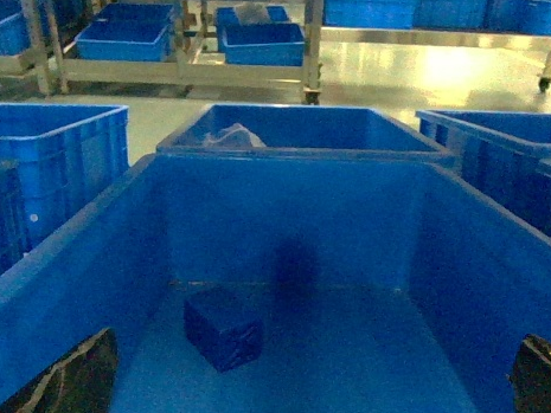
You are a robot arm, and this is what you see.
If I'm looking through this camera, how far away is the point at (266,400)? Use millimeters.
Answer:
I'd estimate 382 millimeters.
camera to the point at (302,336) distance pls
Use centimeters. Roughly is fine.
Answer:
It's about 47 centimeters away.
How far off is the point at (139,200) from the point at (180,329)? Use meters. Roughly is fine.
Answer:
Approximately 0.14 meters.
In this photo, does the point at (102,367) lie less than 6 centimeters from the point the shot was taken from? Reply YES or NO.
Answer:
NO
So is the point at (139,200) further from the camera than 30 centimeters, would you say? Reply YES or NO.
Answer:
YES
